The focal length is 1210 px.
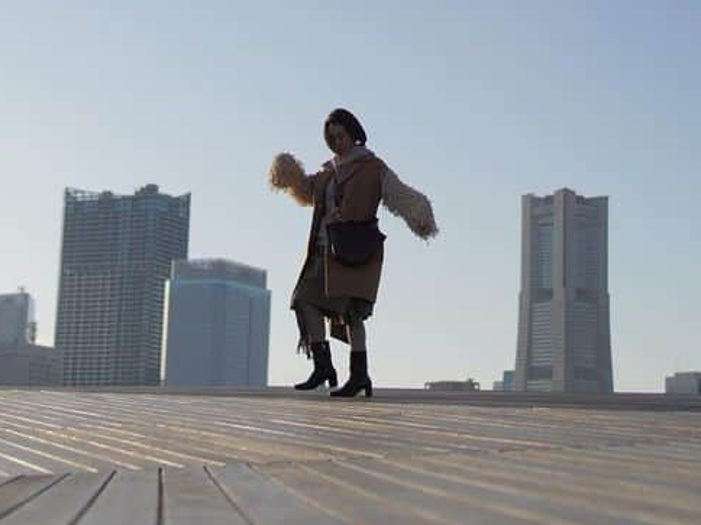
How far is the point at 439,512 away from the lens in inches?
57.4

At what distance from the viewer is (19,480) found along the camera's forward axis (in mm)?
2127

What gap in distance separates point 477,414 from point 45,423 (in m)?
1.62

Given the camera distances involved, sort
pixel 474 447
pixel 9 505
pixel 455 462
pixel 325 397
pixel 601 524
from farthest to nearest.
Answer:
pixel 325 397 → pixel 474 447 → pixel 455 462 → pixel 9 505 → pixel 601 524

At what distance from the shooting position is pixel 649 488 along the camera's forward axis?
164 cm

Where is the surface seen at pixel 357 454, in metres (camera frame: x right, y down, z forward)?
(0.01, 0.41, 2.61)

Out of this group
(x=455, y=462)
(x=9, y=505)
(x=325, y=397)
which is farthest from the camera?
(x=325, y=397)

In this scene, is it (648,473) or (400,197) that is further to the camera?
(400,197)

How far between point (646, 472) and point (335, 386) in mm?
6314

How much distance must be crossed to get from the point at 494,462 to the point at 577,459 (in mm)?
156

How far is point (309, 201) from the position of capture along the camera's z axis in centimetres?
850

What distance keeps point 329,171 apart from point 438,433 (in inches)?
189

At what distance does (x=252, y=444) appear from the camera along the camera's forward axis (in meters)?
3.06

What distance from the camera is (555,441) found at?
9.47 feet

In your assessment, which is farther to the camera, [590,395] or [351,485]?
[590,395]

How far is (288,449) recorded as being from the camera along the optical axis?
9.41ft

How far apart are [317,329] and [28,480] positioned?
596 centimetres

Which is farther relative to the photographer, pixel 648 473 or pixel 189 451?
pixel 189 451

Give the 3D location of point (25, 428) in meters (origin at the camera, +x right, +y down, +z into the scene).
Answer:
(-1.08, 0.55, 4.06)

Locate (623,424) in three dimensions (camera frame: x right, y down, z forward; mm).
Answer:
(822, 487, 3682)

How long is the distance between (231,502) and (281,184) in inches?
269

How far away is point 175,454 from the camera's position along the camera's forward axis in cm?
278

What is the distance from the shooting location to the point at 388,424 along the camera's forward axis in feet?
13.0
